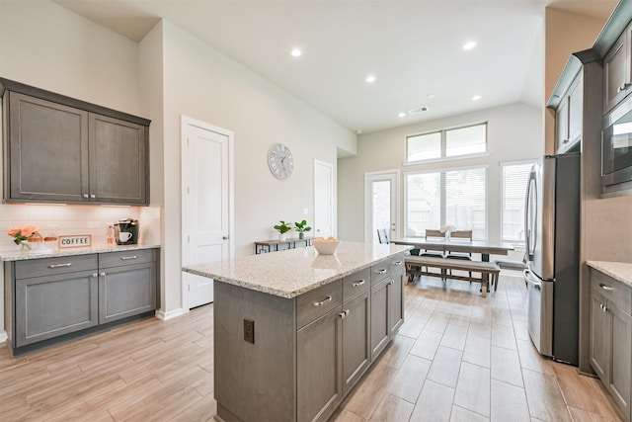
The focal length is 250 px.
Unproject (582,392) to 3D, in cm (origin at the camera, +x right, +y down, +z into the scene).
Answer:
(186, 127, 175)

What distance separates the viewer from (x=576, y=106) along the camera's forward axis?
2.10 metres

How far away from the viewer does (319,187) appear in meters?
5.74

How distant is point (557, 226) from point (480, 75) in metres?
3.11

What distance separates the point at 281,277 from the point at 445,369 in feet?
5.51

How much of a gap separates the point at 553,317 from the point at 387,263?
1475mm

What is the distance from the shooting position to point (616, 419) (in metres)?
1.51

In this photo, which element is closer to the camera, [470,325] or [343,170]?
[470,325]

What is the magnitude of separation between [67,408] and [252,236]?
2676 millimetres

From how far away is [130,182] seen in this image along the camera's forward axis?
3021 mm

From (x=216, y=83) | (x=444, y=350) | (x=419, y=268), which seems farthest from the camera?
(x=419, y=268)

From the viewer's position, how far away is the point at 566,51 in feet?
8.68

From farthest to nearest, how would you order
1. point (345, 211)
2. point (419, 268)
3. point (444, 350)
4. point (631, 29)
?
point (345, 211) → point (419, 268) → point (444, 350) → point (631, 29)

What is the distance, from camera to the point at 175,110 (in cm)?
307

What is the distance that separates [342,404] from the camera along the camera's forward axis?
163 centimetres

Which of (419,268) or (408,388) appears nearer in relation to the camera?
(408,388)

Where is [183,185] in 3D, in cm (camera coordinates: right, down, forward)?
(-166, -32, 315)

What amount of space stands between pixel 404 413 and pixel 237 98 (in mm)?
4150

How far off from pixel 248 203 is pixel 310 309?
118 inches

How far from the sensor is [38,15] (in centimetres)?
263

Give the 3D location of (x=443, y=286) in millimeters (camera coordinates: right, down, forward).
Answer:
(2206, 1295, 4336)

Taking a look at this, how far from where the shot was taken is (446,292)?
13.2 ft
